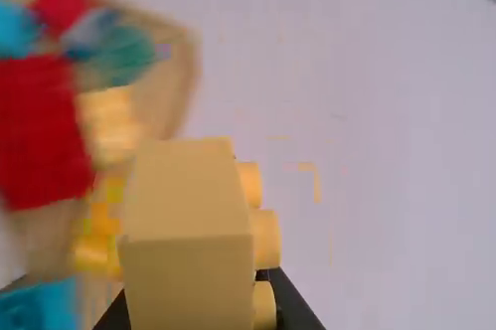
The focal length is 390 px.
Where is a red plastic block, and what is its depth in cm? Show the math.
Pixel: (40, 161)
Edge pixels: (17, 60), (48, 203)
Apparent size = √((48 - 17)² + (203 - 60)²) = 146 px
True size ≈ 9.4 cm
Distance from the camera = focal length × true size / apparent size = 390 × 9.4 / 146 = 25.1 cm
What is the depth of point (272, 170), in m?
0.301
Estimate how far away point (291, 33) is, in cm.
33.3
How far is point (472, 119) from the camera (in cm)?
35.5
